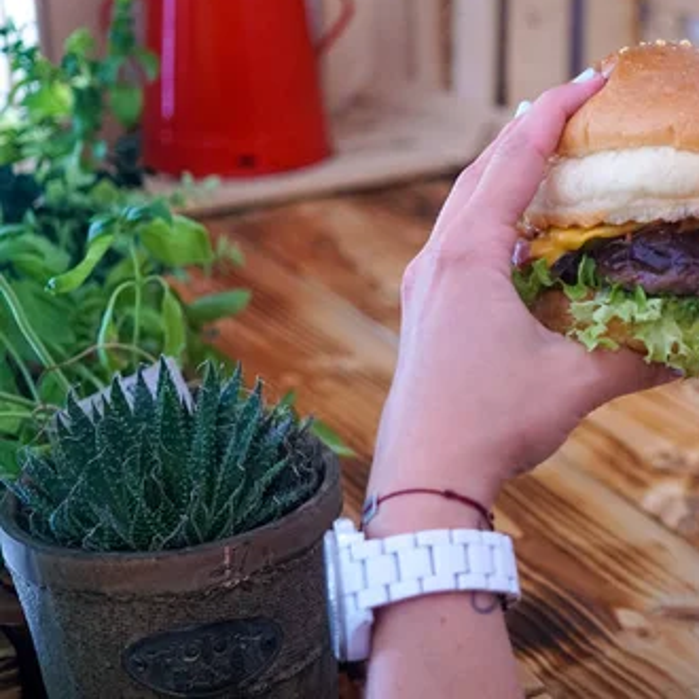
Q: How big is the white wristwatch along its longest side?
A: around 6 cm
Q: From where this photo was taken, how far away is the white wristwatch?
A: around 73 cm
